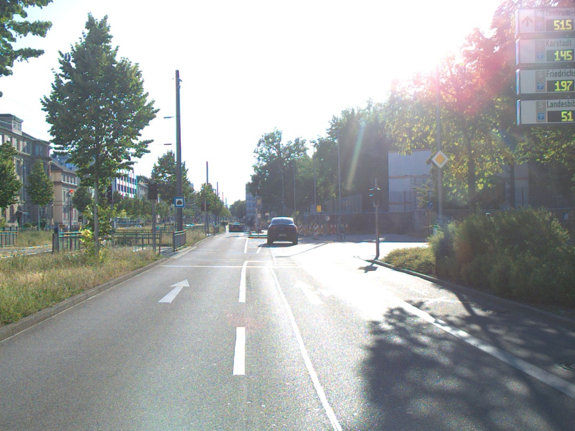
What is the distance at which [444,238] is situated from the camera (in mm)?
17848

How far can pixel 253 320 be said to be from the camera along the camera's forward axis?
9883mm

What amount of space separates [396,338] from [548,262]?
15.4 feet

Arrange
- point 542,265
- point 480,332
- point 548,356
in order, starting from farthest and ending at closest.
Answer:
point 542,265, point 480,332, point 548,356

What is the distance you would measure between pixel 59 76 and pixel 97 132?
2404 millimetres

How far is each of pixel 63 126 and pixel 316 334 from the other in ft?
42.9

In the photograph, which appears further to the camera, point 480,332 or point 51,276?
point 51,276

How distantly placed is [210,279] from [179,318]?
281 inches

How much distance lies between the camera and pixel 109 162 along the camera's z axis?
19595mm

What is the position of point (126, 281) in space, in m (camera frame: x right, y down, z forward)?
(-4.08, 1.60, 16.13)

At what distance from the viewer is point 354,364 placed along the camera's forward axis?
271 inches

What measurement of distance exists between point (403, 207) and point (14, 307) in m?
64.4

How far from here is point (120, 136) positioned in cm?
2035

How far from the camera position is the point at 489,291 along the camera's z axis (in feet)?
44.6

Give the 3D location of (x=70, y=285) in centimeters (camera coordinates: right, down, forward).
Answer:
(-457, 142, 1339)

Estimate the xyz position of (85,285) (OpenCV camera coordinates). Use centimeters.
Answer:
(-438, 145, 1376)

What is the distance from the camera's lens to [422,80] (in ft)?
80.7

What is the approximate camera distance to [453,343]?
322 inches

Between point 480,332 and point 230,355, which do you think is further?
point 480,332

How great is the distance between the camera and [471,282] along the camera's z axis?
1534 centimetres

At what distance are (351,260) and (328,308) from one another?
14.9m

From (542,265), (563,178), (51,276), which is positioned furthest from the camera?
(563,178)
